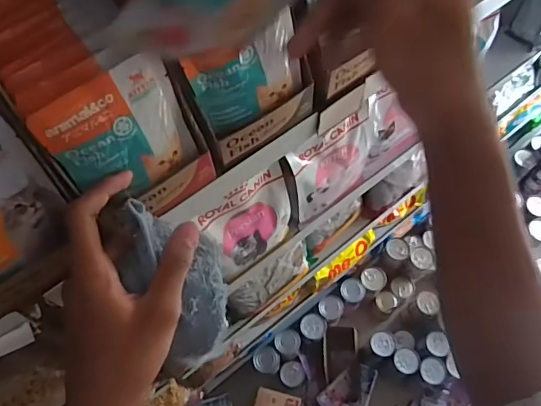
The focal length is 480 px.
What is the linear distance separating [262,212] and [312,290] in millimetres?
644

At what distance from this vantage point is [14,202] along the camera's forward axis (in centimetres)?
32.2

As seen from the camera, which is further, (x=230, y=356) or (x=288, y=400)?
(x=288, y=400)

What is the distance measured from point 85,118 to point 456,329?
0.303 m

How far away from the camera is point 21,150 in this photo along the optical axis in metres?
0.310

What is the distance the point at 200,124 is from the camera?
362 mm

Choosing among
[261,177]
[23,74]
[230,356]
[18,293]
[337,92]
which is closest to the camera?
[23,74]

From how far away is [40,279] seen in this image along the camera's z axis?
1.184ft

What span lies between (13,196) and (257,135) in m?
0.189

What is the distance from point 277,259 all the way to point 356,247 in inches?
13.14

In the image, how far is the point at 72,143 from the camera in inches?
12.05

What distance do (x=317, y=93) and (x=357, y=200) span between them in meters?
0.615

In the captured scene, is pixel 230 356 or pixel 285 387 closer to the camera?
pixel 230 356

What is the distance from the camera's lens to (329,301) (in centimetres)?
140.5

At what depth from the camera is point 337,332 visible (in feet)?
4.826

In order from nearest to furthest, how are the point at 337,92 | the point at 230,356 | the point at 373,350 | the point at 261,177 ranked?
1. the point at 337,92
2. the point at 261,177
3. the point at 230,356
4. the point at 373,350

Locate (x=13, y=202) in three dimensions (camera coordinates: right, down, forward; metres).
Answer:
(-0.174, 0.000, 0.321)

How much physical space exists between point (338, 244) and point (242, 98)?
2.374 ft

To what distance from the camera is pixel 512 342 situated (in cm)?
35.1

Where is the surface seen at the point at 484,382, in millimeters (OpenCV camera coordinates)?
(164, 137, 365)

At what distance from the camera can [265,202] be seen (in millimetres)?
621

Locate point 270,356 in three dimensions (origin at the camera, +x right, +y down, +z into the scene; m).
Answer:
(0.000, 0.431, 1.335)

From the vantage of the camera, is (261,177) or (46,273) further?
(261,177)
